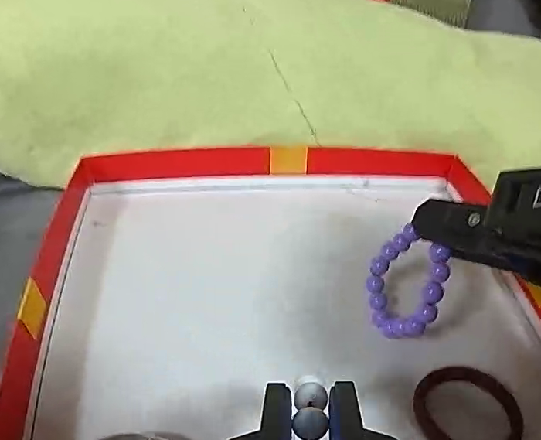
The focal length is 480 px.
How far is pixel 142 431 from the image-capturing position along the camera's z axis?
0.576ft

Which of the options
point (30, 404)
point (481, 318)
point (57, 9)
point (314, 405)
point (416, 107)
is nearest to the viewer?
point (314, 405)

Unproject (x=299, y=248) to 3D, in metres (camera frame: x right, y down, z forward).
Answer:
(0.017, 0.016, 0.271)

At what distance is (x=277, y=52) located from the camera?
30.3 centimetres

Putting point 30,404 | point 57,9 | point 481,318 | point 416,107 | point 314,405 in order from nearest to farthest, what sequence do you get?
point 314,405
point 30,404
point 481,318
point 57,9
point 416,107

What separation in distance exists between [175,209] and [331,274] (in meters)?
0.108

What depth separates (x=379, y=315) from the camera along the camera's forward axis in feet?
0.736

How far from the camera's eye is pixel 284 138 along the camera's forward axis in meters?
0.317

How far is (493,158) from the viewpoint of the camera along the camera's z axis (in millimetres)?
325

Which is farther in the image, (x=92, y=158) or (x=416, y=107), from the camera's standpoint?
(x=416, y=107)

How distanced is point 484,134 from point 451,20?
0.645 meters

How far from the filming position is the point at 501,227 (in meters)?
0.135

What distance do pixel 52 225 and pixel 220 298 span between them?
0.101 m

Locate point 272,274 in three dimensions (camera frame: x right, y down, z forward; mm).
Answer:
(1, 29, 253)

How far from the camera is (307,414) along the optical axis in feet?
0.363

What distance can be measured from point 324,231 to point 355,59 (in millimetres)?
125

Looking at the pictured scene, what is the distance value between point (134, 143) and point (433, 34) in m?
0.239

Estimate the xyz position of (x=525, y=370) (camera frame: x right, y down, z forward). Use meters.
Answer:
(0.128, 0.073, 0.204)

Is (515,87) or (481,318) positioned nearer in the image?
(481,318)

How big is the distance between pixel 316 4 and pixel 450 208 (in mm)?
206

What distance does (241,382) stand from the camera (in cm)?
19.7

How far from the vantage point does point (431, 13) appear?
0.830m

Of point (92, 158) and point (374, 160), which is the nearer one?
point (92, 158)
